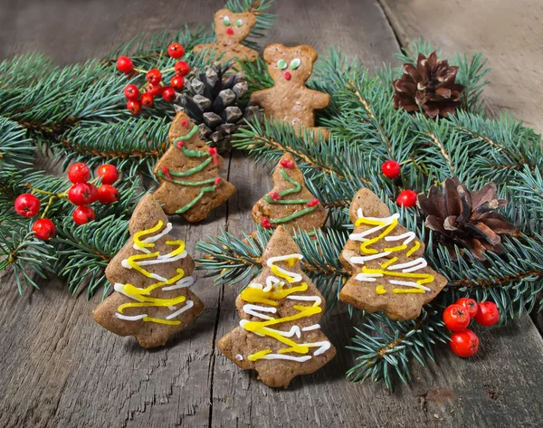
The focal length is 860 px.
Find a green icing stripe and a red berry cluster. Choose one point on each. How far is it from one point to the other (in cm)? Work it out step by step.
Green icing stripe: at (293, 215), depth ≈ 54.5 cm
Red berry cluster: at (72, 194), depth ≈ 53.0 cm
Offset in the image plane ≈ 13.6 cm
Depth offset = 54.5 - 53.0 = 1.5 cm
Total distance = √(offset in the image plane² + depth offset²) = √(13.6² + 1.5²) = 13.7 cm
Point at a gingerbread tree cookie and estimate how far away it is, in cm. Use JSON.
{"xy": [279, 318], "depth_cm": 47.3}
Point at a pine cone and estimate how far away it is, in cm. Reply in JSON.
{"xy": [465, 217], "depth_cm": 49.0}
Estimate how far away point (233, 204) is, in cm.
61.2
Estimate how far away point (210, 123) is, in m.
0.62
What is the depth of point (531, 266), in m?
0.49
